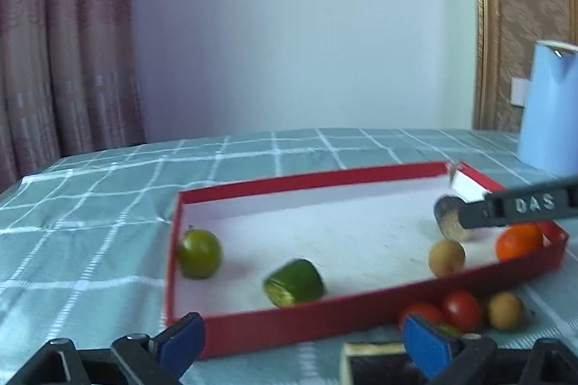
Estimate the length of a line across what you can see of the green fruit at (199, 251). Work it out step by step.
Physical size ≈ 3.7 cm
Edges: (199, 229), (199, 279)
Apparent size = 279 - 229 = 50 px
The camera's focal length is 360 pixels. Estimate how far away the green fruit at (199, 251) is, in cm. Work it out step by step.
Depth = focal length · physical size / apparent size = 360 · 3.7 / 50 = 26.6 cm
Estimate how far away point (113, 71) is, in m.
1.087
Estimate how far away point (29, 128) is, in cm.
69.0
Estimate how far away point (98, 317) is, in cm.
21.8
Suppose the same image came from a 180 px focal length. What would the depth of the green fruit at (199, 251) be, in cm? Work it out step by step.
Depth = focal length · physical size / apparent size = 180 · 3.7 / 50 = 13.3 cm
